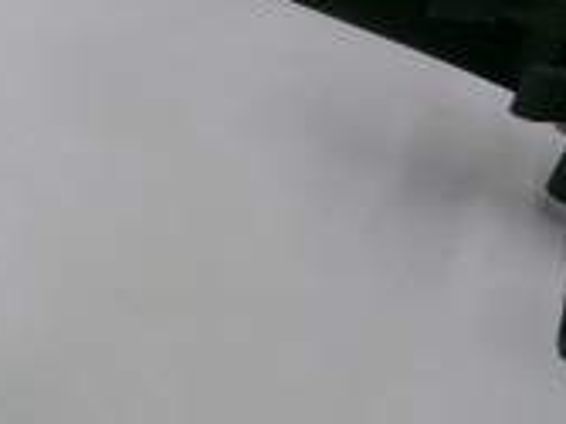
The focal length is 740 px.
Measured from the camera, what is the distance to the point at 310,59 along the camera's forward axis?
0.537 meters

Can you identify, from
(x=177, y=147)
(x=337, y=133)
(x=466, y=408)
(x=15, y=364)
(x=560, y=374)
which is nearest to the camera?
(x=15, y=364)

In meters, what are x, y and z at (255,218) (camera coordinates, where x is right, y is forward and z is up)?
(-0.015, 0.371, -0.003)

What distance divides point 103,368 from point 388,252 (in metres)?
0.170

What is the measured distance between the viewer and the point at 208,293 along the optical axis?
31.9 cm

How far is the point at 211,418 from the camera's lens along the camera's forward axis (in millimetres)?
270

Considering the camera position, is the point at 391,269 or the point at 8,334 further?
the point at 391,269

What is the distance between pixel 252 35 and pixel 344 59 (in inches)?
2.75

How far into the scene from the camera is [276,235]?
0.365m

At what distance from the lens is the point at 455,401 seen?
320 millimetres

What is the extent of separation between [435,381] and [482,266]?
9.7 cm

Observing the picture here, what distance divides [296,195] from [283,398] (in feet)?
0.447

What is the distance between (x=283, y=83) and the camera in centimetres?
49.4

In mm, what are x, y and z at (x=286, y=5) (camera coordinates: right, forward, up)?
(1, 604, 169)

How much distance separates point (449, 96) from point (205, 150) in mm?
224

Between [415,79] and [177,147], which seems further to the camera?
[415,79]

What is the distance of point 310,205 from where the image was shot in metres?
0.395

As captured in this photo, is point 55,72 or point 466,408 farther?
point 55,72

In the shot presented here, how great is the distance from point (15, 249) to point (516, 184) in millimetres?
315

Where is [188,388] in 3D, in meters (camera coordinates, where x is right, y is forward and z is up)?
(-0.036, 0.277, -0.066)

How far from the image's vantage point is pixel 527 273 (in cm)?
41.2

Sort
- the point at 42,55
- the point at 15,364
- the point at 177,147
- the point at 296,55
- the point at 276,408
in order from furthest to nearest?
the point at 296,55, the point at 42,55, the point at 177,147, the point at 276,408, the point at 15,364

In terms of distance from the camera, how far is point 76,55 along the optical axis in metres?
0.442
